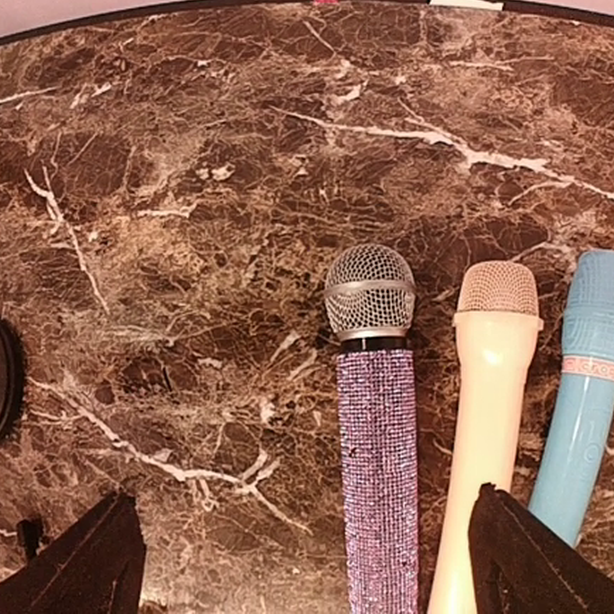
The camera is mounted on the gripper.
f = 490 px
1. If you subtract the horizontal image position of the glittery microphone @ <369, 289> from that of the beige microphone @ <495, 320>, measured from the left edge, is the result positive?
yes
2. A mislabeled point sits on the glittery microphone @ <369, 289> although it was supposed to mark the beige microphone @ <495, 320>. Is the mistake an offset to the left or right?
left
